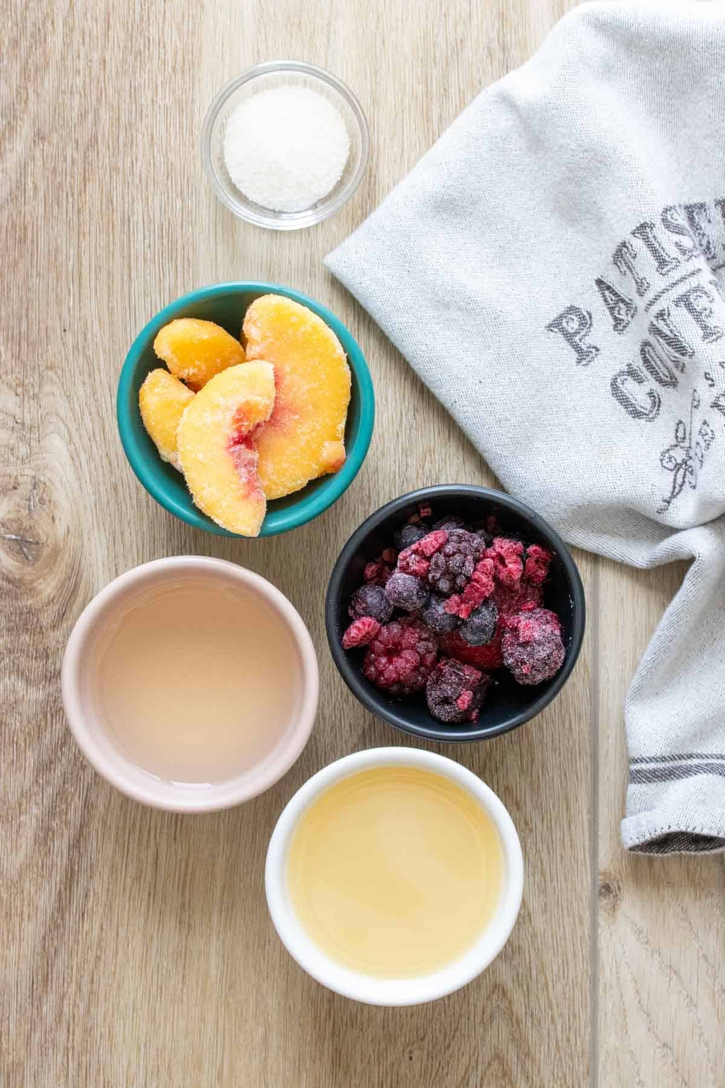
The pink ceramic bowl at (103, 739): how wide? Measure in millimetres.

around 113mm

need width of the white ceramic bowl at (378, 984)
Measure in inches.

around 4.4in

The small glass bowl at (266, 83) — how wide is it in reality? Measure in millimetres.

around 79mm

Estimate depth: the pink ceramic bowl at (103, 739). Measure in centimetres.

around 69.5cm

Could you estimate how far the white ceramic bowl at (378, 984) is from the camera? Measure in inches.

around 26.8in

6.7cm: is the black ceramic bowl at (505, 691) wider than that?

yes

